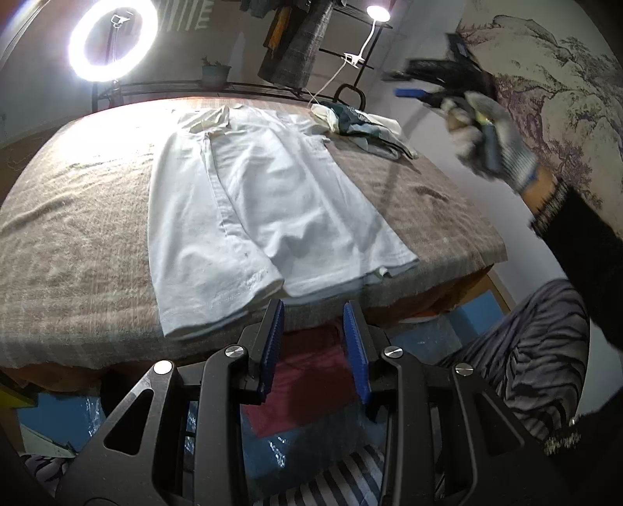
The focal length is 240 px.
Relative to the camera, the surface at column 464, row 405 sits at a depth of 5.0 centimetres.
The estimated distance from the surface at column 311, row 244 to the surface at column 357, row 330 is 16.8 centimetres.
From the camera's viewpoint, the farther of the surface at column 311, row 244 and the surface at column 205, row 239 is the surface at column 311, row 244.
